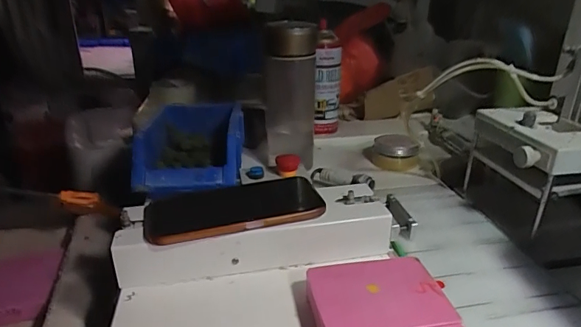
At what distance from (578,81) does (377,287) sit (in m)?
0.300

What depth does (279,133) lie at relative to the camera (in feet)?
1.907

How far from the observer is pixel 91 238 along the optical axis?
1.899 feet

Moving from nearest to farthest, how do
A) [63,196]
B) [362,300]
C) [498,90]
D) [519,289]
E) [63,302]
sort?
[362,300], [519,289], [63,302], [63,196], [498,90]

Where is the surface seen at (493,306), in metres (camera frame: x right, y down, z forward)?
(0.162, 0.114, 0.335)

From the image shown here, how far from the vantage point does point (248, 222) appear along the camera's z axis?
368 millimetres

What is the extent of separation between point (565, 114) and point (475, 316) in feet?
0.816

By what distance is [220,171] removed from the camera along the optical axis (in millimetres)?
509

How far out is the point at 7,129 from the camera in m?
1.194

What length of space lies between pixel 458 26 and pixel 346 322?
1.029 m

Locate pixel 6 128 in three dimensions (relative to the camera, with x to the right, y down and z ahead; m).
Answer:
(-0.809, -0.100, 1.195)

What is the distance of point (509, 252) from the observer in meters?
0.402

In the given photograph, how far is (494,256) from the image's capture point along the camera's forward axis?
39.3 centimetres

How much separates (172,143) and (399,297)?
1.258 feet

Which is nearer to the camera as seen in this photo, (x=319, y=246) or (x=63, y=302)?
(x=319, y=246)

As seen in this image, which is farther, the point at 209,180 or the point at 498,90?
the point at 498,90

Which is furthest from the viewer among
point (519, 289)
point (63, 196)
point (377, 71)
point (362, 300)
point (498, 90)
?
point (377, 71)

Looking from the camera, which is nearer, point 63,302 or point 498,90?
point 63,302

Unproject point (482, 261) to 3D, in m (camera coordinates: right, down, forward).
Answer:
(0.176, 0.090, 0.386)

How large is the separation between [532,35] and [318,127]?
0.335 m

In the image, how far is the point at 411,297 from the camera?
12.70 inches

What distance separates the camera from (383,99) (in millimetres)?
724

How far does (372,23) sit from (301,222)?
521 mm
